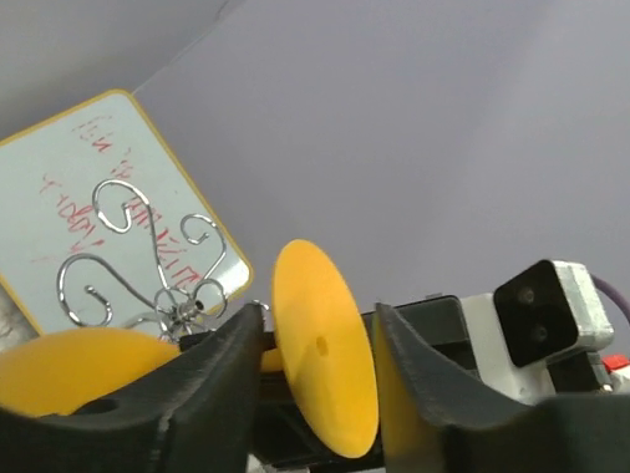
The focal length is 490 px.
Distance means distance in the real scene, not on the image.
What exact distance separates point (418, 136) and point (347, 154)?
0.116 metres

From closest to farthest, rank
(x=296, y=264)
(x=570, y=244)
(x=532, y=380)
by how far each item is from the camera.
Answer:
1. (x=296, y=264)
2. (x=532, y=380)
3. (x=570, y=244)

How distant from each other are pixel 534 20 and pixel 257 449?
0.695 m

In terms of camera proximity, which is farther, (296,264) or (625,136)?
(625,136)

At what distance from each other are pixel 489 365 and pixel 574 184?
0.580m

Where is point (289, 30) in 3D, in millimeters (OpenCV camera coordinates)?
(-39, -324, 777)

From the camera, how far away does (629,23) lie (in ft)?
2.111

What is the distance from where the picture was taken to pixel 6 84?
0.637 m

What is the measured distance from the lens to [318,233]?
83.2 cm

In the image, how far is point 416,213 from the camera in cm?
77.6

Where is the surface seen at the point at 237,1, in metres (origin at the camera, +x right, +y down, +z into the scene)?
(-0.121, -0.368, 0.781)

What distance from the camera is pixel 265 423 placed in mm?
209

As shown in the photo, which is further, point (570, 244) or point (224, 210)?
point (224, 210)

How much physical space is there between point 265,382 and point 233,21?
75.0 cm

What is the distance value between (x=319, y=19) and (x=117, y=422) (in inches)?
30.91

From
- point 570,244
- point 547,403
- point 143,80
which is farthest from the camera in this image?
point 143,80

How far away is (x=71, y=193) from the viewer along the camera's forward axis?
69.0 cm

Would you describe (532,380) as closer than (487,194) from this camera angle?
Yes

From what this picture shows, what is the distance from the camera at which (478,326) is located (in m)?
0.234

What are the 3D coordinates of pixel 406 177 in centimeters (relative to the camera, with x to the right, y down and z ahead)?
(14.5, -9.3, 76.9)

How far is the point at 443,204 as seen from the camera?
29.95 inches

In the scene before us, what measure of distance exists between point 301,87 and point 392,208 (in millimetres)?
242

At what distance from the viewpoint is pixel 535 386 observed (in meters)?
0.217
